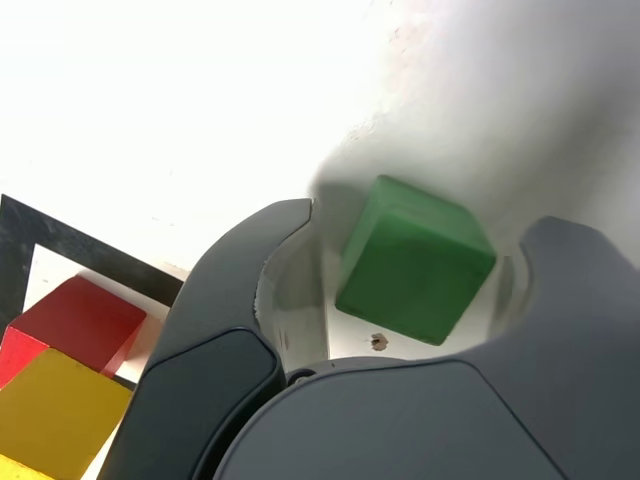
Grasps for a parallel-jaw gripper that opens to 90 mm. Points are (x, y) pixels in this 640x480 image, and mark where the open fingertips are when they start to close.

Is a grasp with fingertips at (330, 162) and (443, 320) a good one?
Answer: Yes

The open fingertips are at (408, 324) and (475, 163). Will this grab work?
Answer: Yes

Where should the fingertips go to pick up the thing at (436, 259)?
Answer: [[304, 270], [512, 254]]

